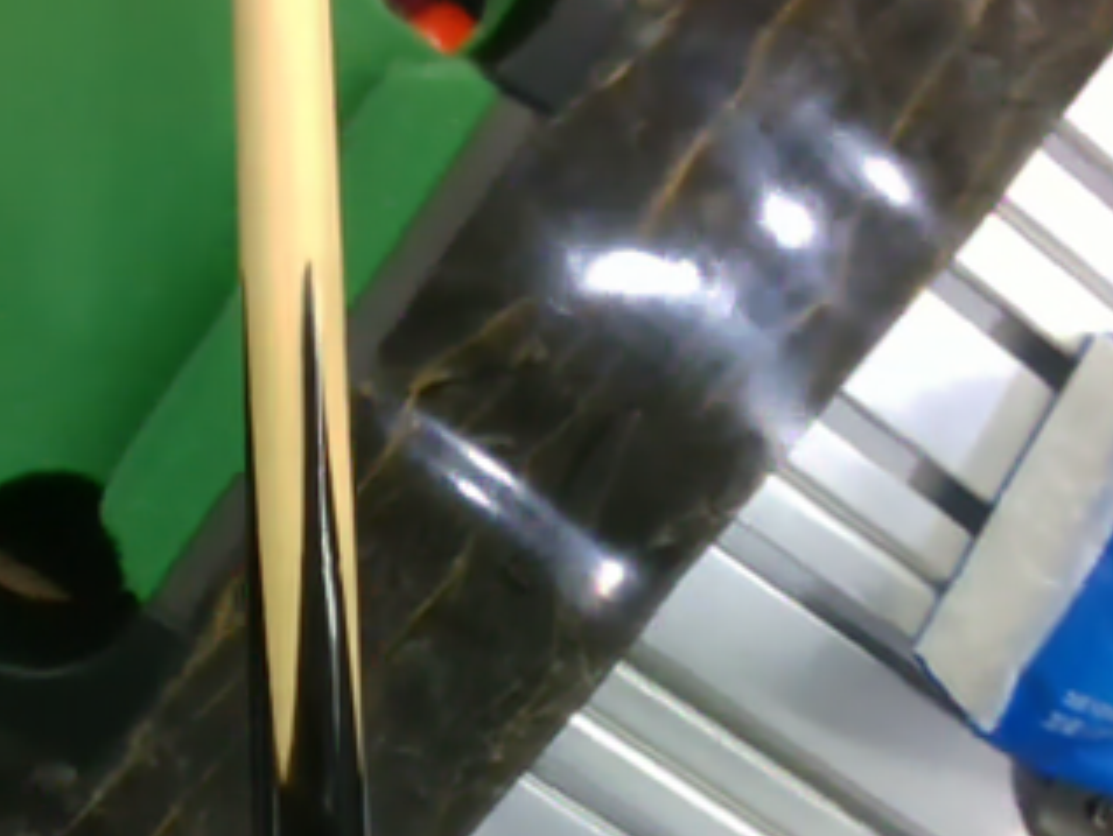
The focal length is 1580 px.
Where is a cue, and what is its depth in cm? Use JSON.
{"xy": [309, 778], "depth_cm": 16.1}
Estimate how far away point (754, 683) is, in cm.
40.8
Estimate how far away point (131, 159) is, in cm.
30.1
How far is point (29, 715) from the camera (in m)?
0.316
